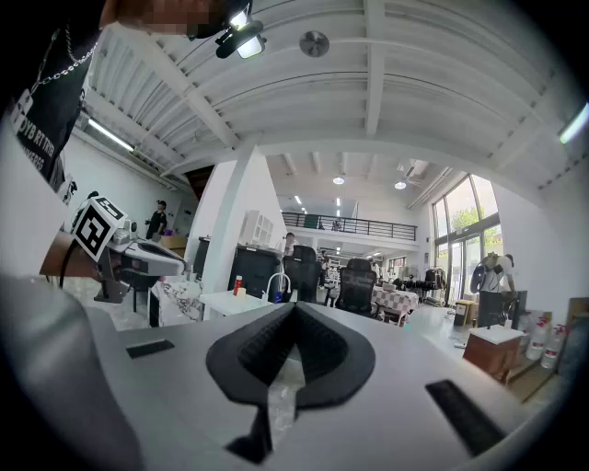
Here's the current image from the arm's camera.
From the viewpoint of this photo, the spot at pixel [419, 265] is 4.9 metres away.
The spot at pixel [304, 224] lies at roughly 7.5 metres from the camera.
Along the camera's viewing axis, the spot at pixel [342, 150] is 1.5 metres out.
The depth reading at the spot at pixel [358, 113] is 1.2 metres.
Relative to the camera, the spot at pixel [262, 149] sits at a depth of 1.7 metres.
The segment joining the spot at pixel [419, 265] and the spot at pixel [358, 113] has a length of 6.7 metres.
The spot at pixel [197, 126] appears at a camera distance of 1.6 metres.
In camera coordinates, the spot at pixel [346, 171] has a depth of 6.6 metres.
